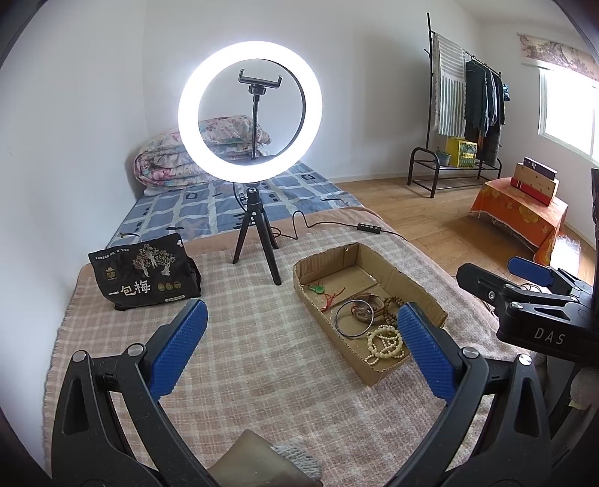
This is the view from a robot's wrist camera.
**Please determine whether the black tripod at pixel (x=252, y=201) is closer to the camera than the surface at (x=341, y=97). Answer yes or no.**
yes

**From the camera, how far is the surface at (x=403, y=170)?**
213.0 cm

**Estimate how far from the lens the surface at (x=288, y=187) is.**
102.4 cm

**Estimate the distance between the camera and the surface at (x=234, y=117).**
106.8 cm

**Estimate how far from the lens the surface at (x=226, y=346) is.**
34.6 cm

